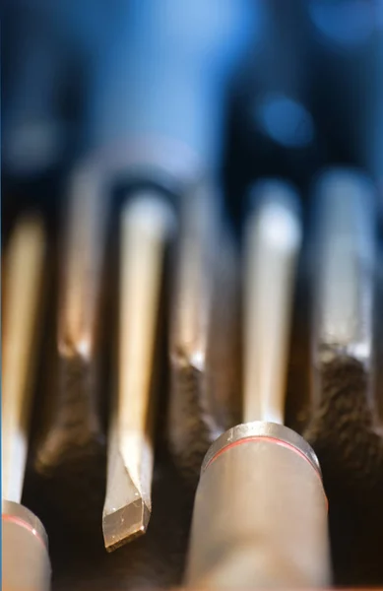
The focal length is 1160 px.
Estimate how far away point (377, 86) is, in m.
0.17
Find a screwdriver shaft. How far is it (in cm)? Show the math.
Location: (135, 370)
Opposite edges: (120, 545), (147, 193)
Span in pixels = √((147 - 120)² + (545 - 193)²) = 353 px
Physical span ≈ 4.3 cm
Distance from the camera = focal length · physical span / span in pixels = 1160 · 4.3 / 353 = 14.1 cm
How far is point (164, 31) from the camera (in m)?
0.17
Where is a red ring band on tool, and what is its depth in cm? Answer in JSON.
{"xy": [270, 441], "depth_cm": 11.5}
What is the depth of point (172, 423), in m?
0.14
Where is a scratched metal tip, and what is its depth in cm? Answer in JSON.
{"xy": [125, 524], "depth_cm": 11.4}
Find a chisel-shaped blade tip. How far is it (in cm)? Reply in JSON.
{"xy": [123, 509], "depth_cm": 11.5}
